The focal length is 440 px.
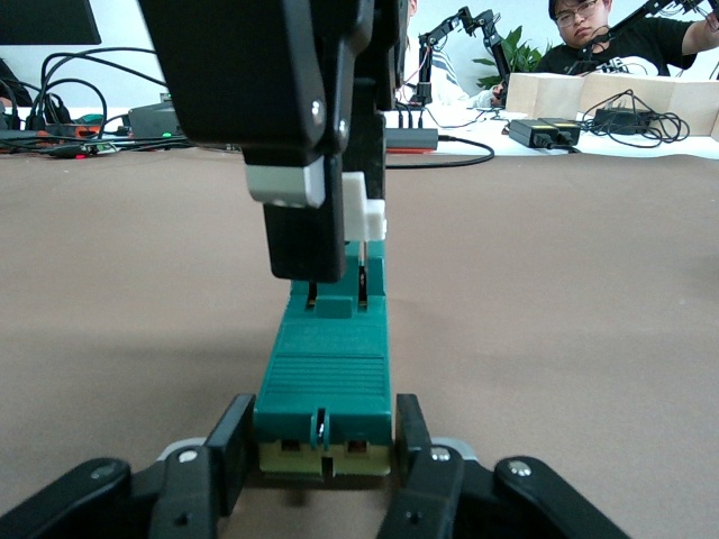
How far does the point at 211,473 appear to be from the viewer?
0.109m

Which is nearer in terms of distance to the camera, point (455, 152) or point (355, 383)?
point (355, 383)

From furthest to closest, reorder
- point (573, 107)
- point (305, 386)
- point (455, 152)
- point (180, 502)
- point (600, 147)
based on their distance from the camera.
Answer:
point (573, 107), point (600, 147), point (455, 152), point (305, 386), point (180, 502)

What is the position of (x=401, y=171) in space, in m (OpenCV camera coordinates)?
(0.047, -0.124, 0.522)

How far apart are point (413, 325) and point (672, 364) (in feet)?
0.389

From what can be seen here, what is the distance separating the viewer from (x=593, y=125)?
80.9 centimetres

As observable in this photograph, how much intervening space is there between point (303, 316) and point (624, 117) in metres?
0.827

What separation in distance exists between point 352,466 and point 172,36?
0.129 metres

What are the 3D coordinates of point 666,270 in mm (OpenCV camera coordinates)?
(198, -3, 281)

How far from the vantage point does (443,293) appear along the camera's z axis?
0.838ft

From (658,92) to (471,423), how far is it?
85.6 centimetres

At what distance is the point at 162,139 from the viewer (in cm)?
63.3

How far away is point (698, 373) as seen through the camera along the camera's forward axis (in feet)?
0.622

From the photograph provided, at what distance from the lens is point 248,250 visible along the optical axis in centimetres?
31.2

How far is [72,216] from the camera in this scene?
38.6 centimetres

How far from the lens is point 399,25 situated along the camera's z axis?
16.1cm

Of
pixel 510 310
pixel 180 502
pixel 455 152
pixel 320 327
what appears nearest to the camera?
pixel 180 502

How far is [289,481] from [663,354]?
0.584 feet

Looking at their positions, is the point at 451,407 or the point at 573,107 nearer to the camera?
the point at 451,407

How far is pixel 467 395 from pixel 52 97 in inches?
32.60

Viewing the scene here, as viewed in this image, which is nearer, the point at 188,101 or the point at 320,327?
the point at 188,101

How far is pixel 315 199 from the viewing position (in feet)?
0.397

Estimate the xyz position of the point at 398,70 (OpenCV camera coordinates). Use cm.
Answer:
(1.5, -8.6, 18.3)
